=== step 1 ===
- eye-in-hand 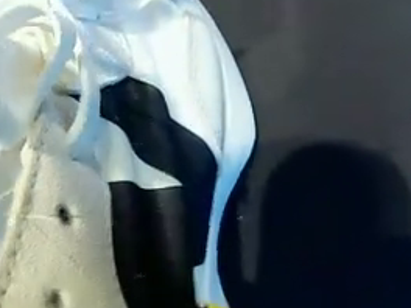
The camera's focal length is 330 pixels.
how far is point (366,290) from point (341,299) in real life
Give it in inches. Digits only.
0.5
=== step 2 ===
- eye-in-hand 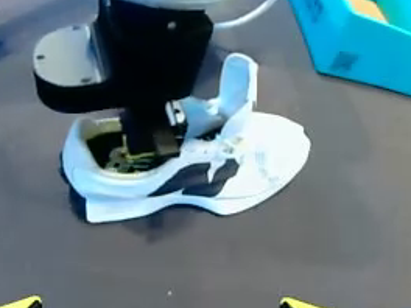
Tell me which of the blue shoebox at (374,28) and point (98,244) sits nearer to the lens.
point (98,244)
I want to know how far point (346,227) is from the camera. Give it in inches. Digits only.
15.9
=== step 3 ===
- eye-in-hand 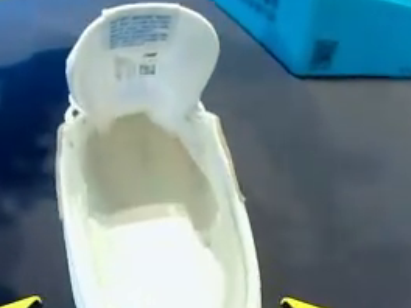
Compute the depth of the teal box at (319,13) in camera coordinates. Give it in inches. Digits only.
15.1
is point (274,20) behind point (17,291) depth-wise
yes
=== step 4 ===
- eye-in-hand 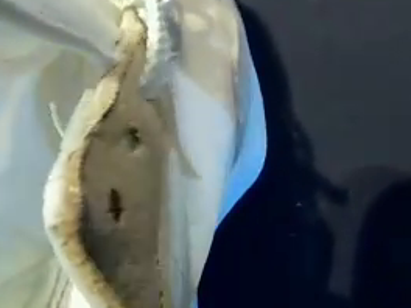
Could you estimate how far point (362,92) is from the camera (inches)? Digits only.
6.3
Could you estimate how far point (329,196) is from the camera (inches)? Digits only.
6.2
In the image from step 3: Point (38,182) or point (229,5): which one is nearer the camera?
point (38,182)
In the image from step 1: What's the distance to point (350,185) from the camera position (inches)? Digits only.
5.4
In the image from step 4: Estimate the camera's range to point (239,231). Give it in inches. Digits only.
6.9
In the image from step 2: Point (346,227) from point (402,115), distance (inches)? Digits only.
11.5
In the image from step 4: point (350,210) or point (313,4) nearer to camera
point (350,210)
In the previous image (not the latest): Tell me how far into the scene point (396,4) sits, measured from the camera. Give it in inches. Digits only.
15.8
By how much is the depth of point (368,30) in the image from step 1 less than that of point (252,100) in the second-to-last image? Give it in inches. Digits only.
9.6
